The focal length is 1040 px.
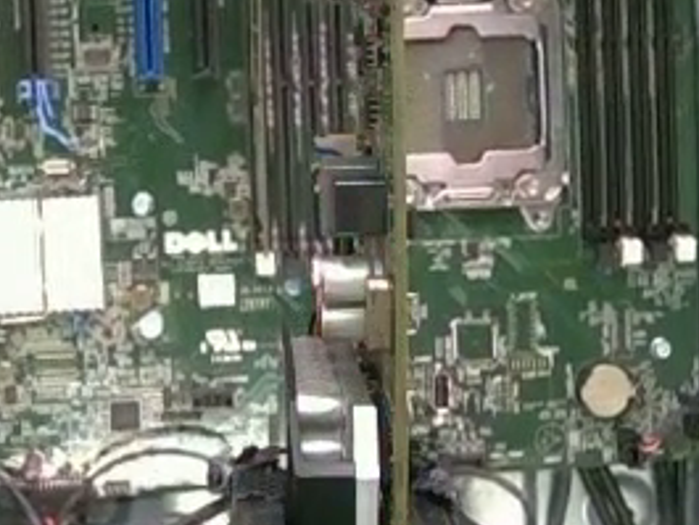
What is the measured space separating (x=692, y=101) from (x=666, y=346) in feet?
0.309

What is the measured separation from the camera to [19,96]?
0.363m

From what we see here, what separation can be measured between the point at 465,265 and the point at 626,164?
0.235 ft

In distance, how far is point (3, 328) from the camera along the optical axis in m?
0.376

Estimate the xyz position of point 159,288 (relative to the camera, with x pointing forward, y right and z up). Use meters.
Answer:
(0.382, -0.070, -0.009)

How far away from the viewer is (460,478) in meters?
0.409

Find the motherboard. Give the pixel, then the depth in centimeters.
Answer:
(80, 61), 37.0 centimeters

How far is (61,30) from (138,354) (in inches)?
4.81

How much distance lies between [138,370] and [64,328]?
3.1 centimetres

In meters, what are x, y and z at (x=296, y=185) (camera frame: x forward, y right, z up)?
(0.382, -0.020, 0.028)

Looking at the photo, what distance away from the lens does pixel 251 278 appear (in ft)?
1.267

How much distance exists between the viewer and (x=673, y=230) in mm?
394

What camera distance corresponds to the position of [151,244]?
14.95 inches

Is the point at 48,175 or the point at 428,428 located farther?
the point at 428,428

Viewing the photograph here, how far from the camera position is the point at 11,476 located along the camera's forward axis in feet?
1.252

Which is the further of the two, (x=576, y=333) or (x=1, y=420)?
(x=576, y=333)

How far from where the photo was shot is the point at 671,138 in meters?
0.397
